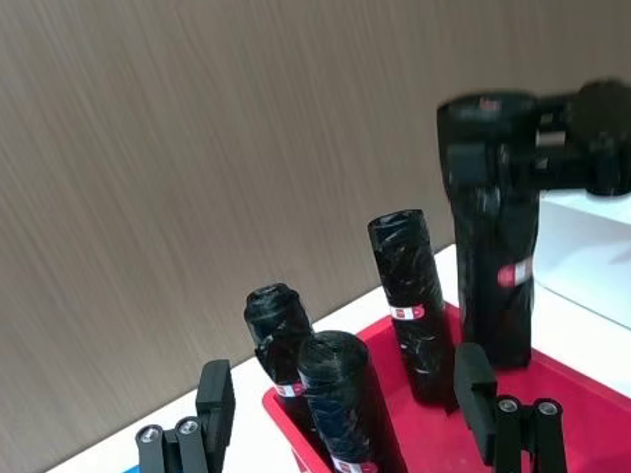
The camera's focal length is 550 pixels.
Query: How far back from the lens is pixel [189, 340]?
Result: 58.6 cm
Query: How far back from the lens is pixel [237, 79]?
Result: 53.8 cm
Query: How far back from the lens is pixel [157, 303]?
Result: 56.0 cm
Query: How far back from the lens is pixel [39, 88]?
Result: 46.7 cm
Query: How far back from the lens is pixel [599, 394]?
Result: 34.7 cm
